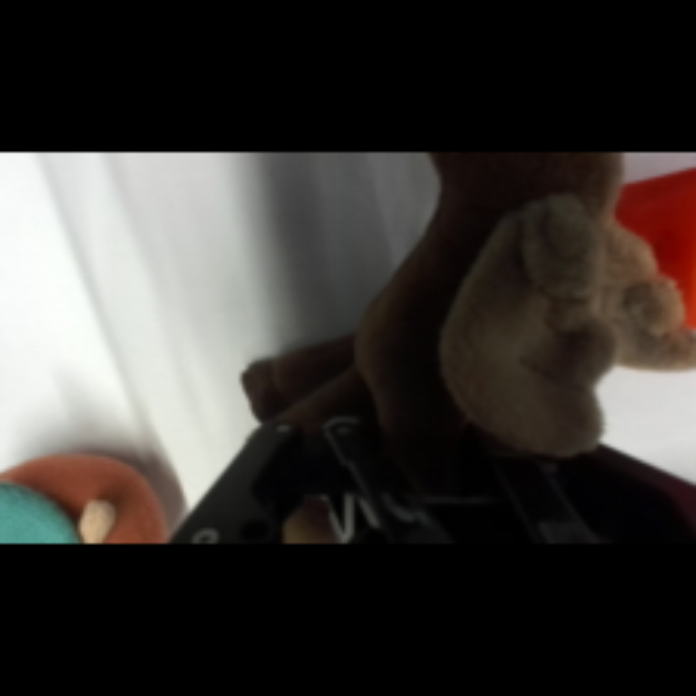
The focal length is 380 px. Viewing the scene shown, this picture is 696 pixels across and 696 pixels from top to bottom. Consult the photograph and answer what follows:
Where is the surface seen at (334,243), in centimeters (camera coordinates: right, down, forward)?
(-0.7, -5.1, 17.7)

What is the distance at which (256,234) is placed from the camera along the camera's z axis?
0.18 meters

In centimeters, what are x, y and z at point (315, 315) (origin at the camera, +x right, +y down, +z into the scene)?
(-1.7, -1.9, 18.6)

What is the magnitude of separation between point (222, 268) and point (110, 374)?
3.26 inches

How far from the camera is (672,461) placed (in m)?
0.20

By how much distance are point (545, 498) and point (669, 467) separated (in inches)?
7.04

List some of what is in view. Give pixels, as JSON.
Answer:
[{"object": "deer", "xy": [452, 312]}, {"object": "black linkage", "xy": [389, 501]}]

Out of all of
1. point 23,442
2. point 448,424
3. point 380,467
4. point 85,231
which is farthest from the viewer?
point 23,442

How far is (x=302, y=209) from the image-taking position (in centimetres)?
17.3

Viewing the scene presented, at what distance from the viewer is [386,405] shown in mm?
115

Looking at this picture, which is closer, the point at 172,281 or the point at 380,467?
the point at 380,467

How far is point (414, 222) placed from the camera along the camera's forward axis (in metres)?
0.17

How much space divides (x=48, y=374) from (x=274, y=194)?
151mm

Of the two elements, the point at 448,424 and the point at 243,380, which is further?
the point at 243,380

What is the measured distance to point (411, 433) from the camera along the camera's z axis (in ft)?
0.38

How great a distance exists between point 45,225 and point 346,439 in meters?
0.18

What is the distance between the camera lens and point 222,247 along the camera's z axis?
178mm

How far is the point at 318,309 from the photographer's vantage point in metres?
0.18
